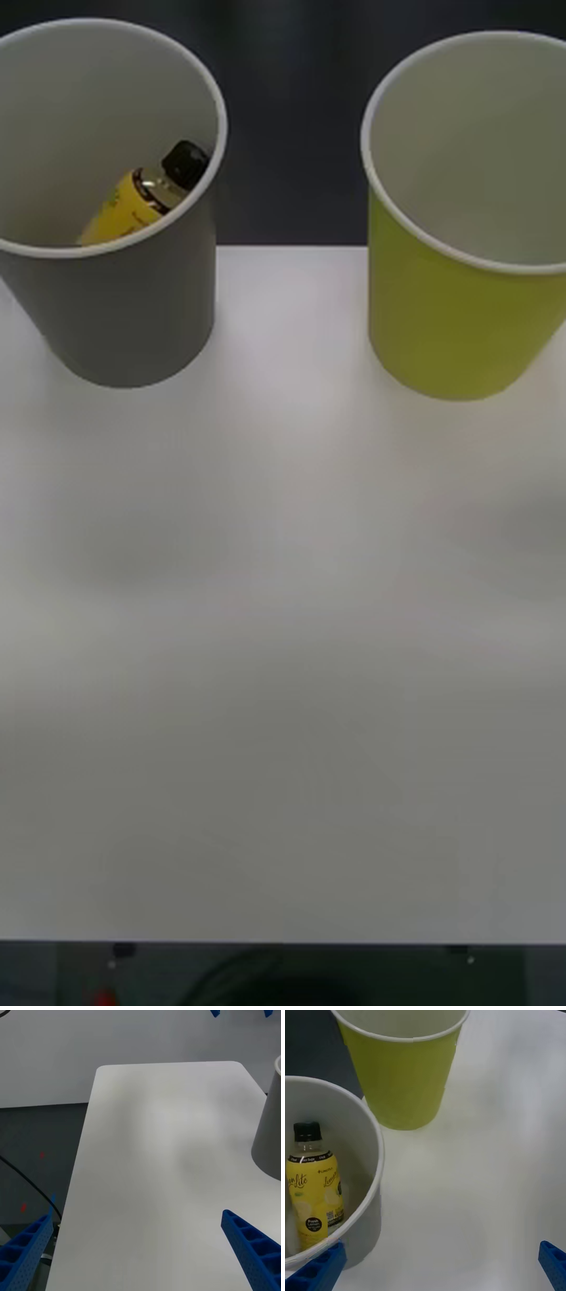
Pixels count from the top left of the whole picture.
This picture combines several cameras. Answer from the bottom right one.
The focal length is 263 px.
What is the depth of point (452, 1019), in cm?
43.9
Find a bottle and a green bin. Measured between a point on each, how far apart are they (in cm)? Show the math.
Bottle: pixel (310, 1190), depth: about 32.9 cm
Green bin: pixel (399, 1074), depth: about 39.7 cm
Offset in the image plane: about 20.0 cm
Depth offset = 39.7 - 32.9 = 6.8 cm
Straight-line distance = sqrt(offset in the image plane^2 + depth offset^2) = sqrt(20.0^2 + 6.8^2) = 21.1 cm
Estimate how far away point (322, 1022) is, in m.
1.78
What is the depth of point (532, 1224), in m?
0.49
